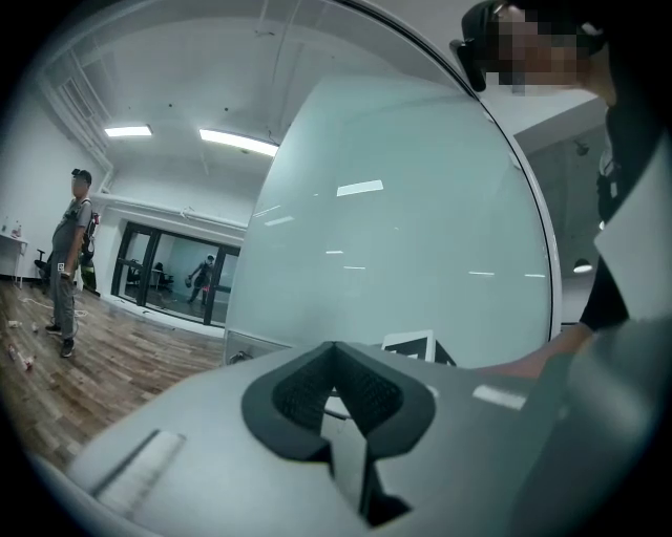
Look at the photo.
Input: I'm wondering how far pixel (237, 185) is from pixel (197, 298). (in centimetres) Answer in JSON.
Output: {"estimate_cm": 238.6}
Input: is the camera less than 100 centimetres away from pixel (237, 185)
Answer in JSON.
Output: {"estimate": false}
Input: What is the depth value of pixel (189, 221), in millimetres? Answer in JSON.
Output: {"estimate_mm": 2210}
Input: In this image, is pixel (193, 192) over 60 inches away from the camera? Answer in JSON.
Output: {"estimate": true}
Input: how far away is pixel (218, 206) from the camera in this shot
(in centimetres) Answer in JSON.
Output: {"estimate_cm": 248.5}
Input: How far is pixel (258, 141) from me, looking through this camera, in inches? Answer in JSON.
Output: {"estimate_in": 61.1}
